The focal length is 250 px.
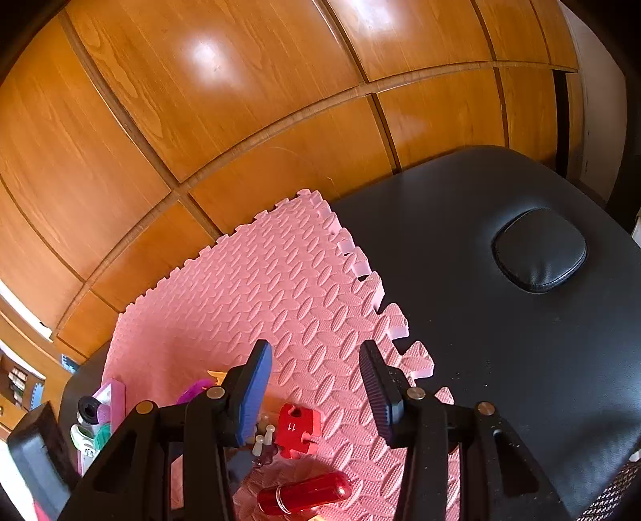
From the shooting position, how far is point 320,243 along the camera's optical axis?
12.49 inches

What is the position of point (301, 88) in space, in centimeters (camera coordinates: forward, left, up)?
(31.2, 2.3, 31.1)

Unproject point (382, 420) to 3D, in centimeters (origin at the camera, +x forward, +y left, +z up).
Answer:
(7.2, -2.3, -4.8)

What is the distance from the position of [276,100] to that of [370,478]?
482 millimetres

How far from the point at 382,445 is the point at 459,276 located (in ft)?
0.544

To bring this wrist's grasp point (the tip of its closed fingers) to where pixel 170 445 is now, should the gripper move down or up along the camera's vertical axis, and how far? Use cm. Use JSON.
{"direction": "down", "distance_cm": 2.3}

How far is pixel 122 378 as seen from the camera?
12.58 inches

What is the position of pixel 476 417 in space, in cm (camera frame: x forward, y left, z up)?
(6.0, -5.4, -4.7)

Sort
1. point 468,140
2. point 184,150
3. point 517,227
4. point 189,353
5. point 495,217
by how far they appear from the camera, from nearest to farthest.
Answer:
point 517,227, point 495,217, point 189,353, point 184,150, point 468,140

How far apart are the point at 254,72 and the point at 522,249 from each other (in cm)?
44.7

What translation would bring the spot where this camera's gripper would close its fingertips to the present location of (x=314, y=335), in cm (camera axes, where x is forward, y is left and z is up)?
(10.3, 0.2, -1.8)

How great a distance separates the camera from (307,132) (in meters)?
0.366

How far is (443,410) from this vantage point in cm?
6.3

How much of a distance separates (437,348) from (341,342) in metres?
0.085

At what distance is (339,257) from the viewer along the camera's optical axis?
0.937 feet

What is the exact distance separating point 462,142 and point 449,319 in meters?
0.464

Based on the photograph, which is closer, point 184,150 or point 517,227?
point 517,227

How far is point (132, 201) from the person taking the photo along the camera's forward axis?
13.86 inches

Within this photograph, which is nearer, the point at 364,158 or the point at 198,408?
the point at 198,408

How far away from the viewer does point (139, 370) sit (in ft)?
1.026

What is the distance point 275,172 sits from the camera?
404mm

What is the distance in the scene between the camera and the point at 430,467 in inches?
1.69

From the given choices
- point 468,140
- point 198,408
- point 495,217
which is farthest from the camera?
point 468,140

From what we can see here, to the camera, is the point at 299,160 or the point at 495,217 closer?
the point at 495,217

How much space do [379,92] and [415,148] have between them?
0.449ft

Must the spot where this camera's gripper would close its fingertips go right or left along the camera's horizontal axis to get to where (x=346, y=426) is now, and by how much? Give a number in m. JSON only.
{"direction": "right", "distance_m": 0.023}

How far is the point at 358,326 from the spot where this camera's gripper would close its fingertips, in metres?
0.098
